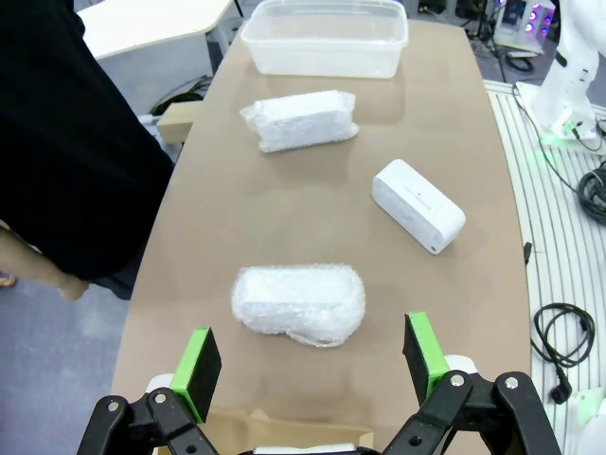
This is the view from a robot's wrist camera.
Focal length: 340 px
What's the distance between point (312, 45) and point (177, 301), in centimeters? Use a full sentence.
The actual distance between point (312, 45) and point (177, 301) is close to 50.5 cm.
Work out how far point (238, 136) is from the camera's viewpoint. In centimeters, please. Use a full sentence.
The distance between the lens and point (238, 136) is 61.1 cm.
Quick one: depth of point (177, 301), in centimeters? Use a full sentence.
The distance from the camera to point (177, 301) is 47.9 cm.
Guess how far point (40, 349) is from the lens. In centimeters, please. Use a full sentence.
The distance from the camera to point (40, 349) is 140.5 cm.
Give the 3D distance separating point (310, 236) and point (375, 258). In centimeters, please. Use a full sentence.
A straight line from point (310, 236) to point (375, 258) would be 10.1 cm long.
